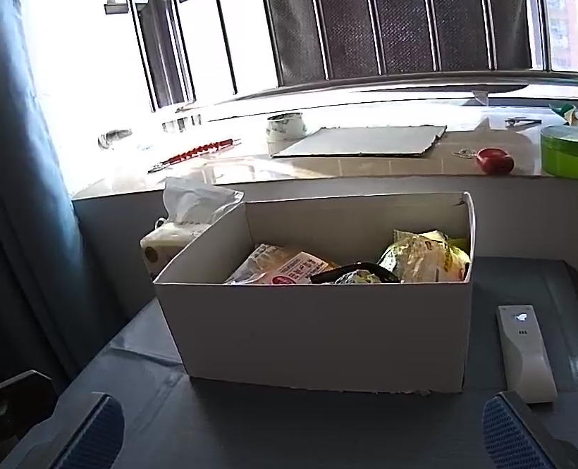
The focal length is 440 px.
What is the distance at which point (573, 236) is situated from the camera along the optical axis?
502 mm

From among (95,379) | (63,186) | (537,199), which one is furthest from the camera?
(63,186)

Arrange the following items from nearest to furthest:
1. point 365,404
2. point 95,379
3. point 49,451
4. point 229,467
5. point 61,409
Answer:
point 49,451 → point 229,467 → point 365,404 → point 61,409 → point 95,379

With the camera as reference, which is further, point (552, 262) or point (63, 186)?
point (63, 186)

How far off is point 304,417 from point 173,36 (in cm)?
109.6

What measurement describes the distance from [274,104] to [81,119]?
465mm

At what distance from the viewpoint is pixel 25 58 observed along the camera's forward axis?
2.066 feet

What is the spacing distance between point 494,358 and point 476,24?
2.438 ft

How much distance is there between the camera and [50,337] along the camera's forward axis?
77.4 centimetres

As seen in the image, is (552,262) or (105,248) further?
(105,248)

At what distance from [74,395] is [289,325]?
0.280 m

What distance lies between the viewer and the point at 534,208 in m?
0.511

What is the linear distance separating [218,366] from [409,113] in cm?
73.4

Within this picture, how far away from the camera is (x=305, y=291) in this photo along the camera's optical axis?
34.6cm

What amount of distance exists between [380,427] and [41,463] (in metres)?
0.320

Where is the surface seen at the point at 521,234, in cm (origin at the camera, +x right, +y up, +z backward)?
(31.5, 0.6, -53.2)

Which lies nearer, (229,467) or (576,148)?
(229,467)

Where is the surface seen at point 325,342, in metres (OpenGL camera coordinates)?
(0.031, -0.093, -0.364)

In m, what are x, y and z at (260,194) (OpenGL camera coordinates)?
(-0.043, 0.060, -0.652)

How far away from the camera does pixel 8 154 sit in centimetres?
62.6

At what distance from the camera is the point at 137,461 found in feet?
1.114

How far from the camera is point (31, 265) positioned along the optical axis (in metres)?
0.705

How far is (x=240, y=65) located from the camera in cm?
104.7
